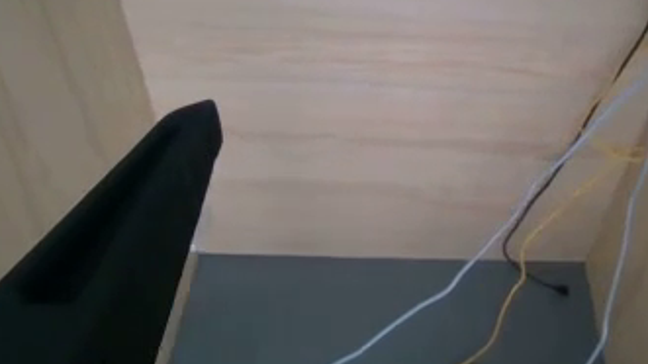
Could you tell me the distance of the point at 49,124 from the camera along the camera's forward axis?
2.133 ft

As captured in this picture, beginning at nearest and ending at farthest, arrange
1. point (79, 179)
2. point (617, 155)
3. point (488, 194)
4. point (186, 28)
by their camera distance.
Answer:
point (79, 179) → point (186, 28) → point (617, 155) → point (488, 194)

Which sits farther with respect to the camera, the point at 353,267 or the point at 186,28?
the point at 353,267

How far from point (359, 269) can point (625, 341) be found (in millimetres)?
446

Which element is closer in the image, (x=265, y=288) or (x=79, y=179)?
(x=79, y=179)

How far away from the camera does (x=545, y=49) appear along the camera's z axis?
78.2 cm

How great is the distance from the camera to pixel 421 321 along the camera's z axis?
1.069 m

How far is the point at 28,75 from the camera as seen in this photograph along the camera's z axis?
610mm

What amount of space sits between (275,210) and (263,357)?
0.230m

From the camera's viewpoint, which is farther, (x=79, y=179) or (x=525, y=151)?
(x=525, y=151)

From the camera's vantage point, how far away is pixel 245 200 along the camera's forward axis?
1062 millimetres

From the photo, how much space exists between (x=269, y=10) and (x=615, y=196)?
595 mm

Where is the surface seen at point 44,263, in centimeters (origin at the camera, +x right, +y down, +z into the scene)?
(-3.7, 1.1, 9.4)

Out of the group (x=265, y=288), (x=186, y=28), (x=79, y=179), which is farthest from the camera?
(x=265, y=288)

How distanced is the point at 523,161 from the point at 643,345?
0.313m

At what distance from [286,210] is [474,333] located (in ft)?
1.204

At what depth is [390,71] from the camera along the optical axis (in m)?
0.833

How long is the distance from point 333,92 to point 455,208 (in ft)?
1.016

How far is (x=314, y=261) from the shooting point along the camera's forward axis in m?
1.145

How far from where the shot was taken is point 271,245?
1.158m

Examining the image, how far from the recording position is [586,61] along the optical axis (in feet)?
2.588

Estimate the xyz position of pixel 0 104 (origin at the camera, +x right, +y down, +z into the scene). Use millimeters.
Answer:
(-262, -64, 574)

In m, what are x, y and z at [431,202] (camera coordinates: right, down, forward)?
(0.174, 0.036, 1.035)
